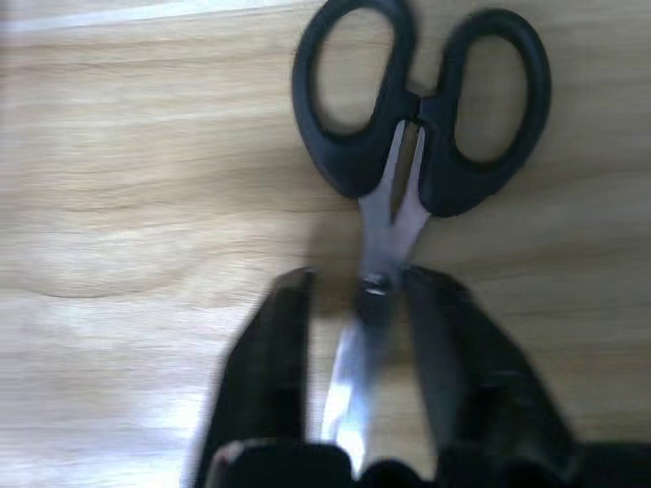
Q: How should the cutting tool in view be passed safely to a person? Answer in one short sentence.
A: Keep the blades closed and offer it handles first.
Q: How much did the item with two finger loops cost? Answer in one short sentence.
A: I can't tell its price from the photo.
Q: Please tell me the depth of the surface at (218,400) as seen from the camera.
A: Somewhere near 2.7 in.
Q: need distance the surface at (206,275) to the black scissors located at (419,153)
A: approx 2.8 in
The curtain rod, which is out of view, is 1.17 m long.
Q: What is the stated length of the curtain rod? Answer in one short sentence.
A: The curtain rod is 1.17 m long.
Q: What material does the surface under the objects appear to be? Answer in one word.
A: Wood
